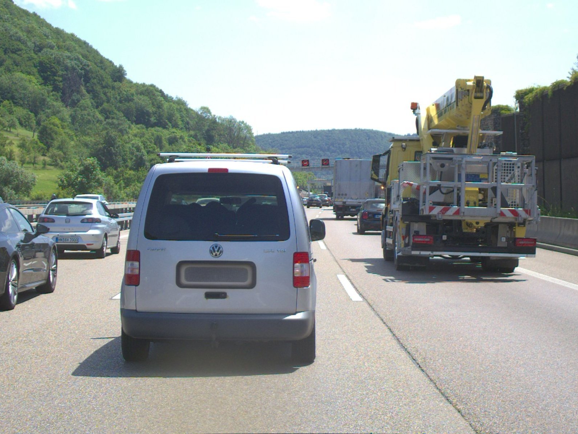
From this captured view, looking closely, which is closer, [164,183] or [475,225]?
[164,183]

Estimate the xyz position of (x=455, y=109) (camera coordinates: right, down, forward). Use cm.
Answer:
(349, -224, 2588)

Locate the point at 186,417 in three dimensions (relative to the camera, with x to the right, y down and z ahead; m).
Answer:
(-0.70, 1.36, 8.45)

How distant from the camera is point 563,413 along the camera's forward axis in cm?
860

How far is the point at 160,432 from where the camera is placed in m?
8.01

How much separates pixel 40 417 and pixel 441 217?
1618 centimetres

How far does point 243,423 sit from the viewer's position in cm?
814

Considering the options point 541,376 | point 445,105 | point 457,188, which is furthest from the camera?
point 445,105

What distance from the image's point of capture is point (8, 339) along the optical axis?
1294 cm

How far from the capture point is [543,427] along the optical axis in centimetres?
807

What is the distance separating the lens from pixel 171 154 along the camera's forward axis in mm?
11144

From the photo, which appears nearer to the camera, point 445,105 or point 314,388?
point 314,388

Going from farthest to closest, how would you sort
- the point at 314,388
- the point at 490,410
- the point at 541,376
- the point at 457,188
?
the point at 457,188 > the point at 541,376 > the point at 314,388 > the point at 490,410

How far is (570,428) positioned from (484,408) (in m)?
0.77

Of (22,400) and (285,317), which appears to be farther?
(285,317)

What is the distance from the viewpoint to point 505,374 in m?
10.5

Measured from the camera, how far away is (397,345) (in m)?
12.6

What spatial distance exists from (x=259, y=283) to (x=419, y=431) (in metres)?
2.54

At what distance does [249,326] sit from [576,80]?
127 feet

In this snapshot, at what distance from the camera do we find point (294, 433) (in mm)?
7956

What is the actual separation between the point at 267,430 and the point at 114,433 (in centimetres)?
99

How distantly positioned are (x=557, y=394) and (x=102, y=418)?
3.56 metres

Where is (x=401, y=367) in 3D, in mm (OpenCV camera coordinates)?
(991, 1322, 10946)
